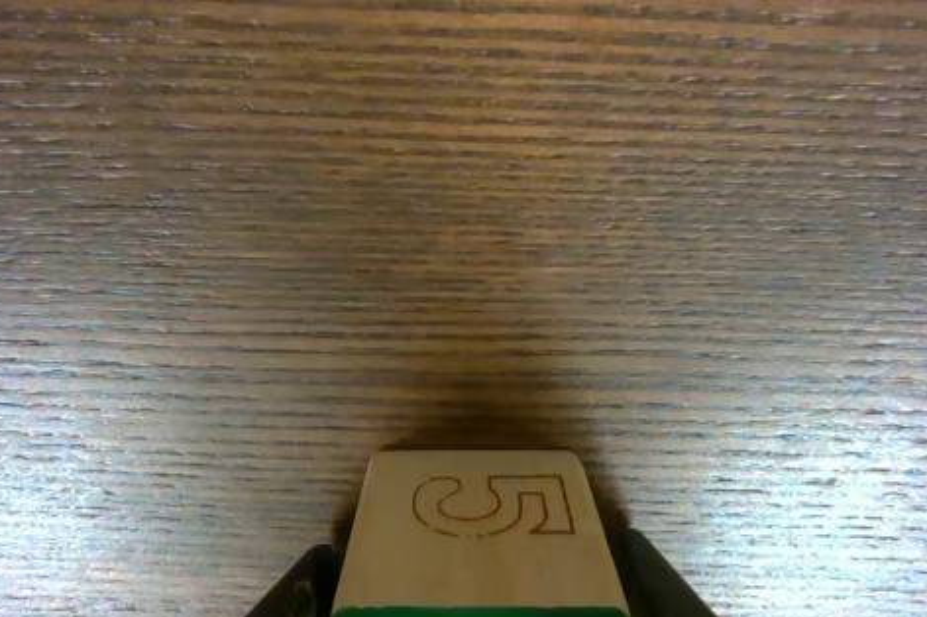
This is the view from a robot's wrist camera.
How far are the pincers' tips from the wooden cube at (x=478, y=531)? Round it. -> Roughly 2 centimeters
